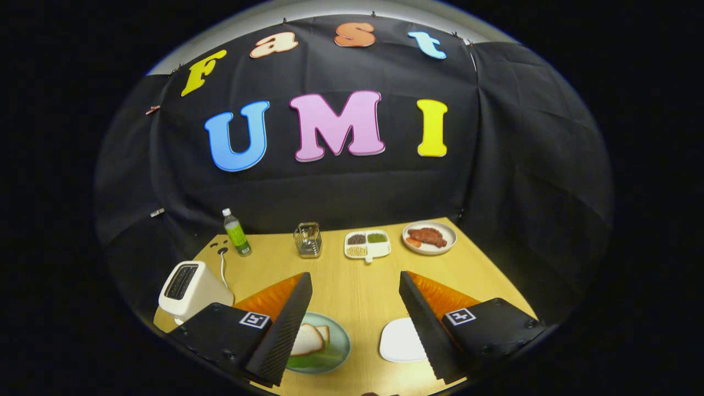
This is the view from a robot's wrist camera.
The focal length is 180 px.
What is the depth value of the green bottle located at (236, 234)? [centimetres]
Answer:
55.5 centimetres.
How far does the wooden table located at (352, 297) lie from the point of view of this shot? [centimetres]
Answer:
The wooden table located at (352, 297) sits about 41.4 centimetres away.
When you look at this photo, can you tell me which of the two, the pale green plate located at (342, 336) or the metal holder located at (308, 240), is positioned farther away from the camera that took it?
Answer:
That would be the metal holder.
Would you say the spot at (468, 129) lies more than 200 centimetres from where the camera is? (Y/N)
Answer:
N
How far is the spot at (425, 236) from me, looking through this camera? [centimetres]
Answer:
Approximately 61.2 centimetres.
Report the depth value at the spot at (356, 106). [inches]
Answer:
About 23.9 inches.
